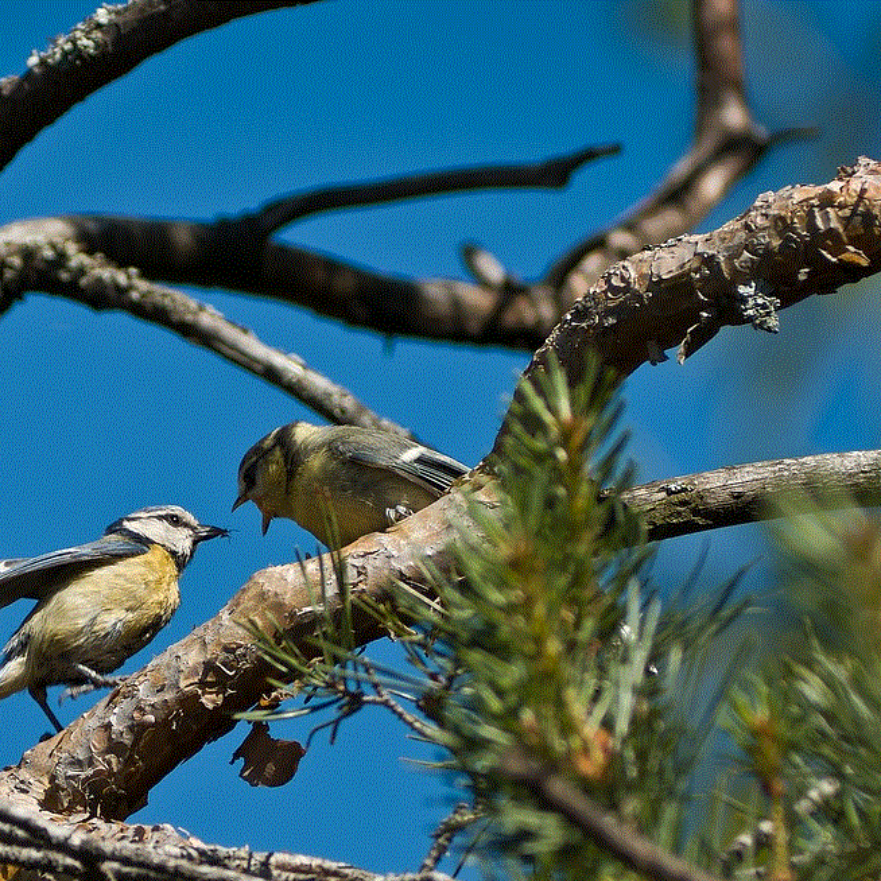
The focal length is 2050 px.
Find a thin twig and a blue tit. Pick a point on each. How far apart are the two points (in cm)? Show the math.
Thin twig: pixel (196, 330), depth ≈ 57.9 cm
Blue tit: pixel (72, 609), depth ≈ 58.2 cm
Gap across the image ≈ 8.7 cm
Depth gap = 58.2 − 57.9 = 0.3 cm
Distance = √(gap across the image² + depth gap²) = √(8.7² + 0.3²) = 8.7 cm
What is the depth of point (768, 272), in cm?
40.3
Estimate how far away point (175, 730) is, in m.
0.416
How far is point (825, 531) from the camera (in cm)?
27.6
